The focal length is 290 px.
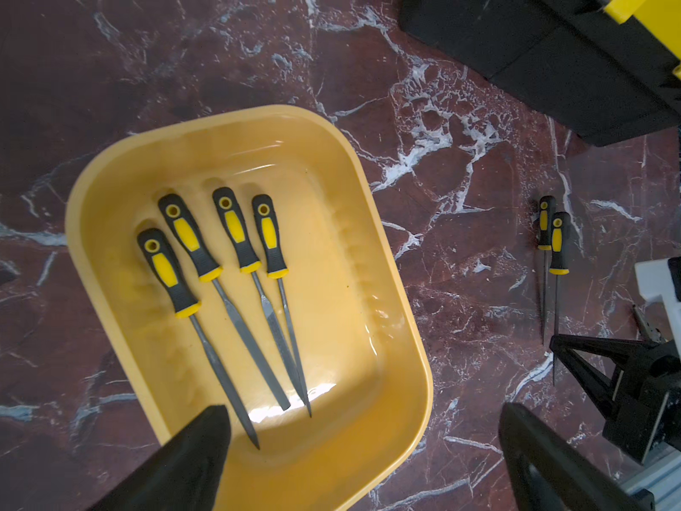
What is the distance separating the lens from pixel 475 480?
30.5cm

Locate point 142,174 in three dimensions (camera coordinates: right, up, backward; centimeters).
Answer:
(-11.9, 4.6, -18.3)

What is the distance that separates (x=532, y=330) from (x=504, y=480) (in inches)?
6.52

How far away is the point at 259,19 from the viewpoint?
0.242 meters

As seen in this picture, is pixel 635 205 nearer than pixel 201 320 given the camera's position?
No

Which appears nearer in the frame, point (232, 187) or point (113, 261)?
point (113, 261)

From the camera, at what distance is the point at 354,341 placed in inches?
10.25

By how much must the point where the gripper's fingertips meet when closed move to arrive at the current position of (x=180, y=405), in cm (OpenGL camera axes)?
(-10.9, -3.9, -9.7)

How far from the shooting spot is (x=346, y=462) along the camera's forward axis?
0.221 m

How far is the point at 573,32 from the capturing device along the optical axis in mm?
227

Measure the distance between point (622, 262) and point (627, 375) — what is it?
0.904ft

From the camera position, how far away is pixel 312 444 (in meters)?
0.244

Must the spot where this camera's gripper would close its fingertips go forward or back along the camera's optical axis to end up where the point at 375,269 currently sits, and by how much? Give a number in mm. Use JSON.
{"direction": "forward", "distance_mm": 129}

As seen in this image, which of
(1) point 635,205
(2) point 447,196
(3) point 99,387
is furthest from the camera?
(1) point 635,205

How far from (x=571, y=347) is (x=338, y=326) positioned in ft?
0.773

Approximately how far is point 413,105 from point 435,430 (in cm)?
31.5

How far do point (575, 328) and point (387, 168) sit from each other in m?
0.330

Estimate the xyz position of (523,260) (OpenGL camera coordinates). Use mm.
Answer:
(225, -6, -332)

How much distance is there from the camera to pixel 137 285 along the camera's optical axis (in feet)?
0.650

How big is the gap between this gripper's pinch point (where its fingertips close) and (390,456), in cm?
14.5

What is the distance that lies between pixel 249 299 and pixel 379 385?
0.135m

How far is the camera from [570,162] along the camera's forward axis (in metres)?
0.360

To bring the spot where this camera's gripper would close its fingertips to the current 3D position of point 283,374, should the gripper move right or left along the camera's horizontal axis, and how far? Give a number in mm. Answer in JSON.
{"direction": "left", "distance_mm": 54}

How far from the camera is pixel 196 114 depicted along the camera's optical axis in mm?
228

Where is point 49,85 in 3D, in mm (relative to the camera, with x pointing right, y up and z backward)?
(-189, 104, -203)

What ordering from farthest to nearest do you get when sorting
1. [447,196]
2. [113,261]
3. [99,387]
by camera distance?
[447,196] > [99,387] > [113,261]

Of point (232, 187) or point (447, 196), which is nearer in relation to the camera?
point (232, 187)
